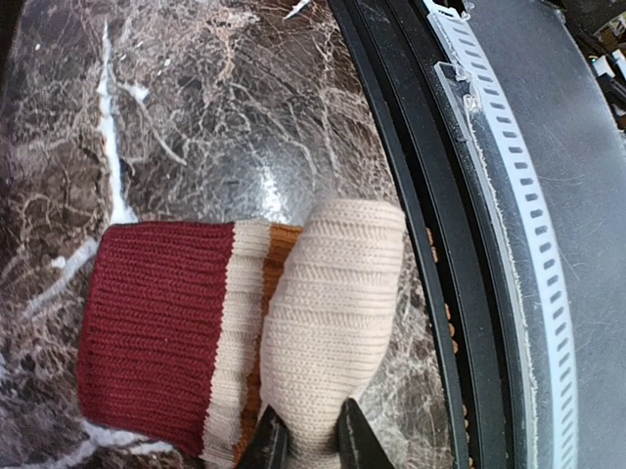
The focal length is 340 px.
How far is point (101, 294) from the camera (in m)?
0.088
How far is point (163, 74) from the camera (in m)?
0.117
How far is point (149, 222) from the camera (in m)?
0.101
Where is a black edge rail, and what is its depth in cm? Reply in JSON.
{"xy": [412, 126], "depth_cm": 15.5}
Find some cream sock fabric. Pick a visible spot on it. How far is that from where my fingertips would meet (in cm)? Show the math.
Where the fingertips would meet: at (311, 410), depth ~ 9.0 cm
Cream sock fabric: at (327, 327), depth ~ 8.3 cm
Ahead = object depth - fingertip depth = 8.3 - 9.0 = -0.7 cm
Right of the fingertips ~ 0.4 cm
Down from the fingertips ~ -2.8 cm
Straight-line distance = sqrt(ahead**2 + right**2 + down**2) = sqrt((-0.7)**2 + 0.4**2 + (-2.8)**2) = 2.9 cm
